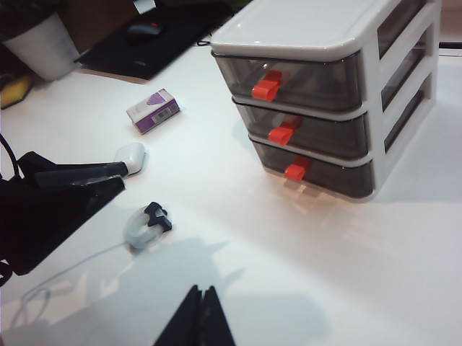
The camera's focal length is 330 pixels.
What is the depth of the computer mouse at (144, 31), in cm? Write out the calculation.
Real size ≈ 4.6 cm
Edge pixels: (144, 23), (145, 42)
Size in the image = √((145 - 144)² + (42 - 23)²) = 19 px
Depth = focal length · real size / size in the image = 330 · 4.6 / 19 = 79.9 cm
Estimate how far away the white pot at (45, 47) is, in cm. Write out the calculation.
Real size ≈ 13.3 cm
Edge pixels: (25, 63), (70, 38)
Size in the image = √((70 - 25)² + (63 - 38)²) = 51 px
Depth = focal length · real size / size in the image = 330 · 13.3 / 51 = 86.1 cm
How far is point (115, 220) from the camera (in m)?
0.412
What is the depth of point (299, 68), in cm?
23.1
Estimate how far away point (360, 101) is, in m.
0.232
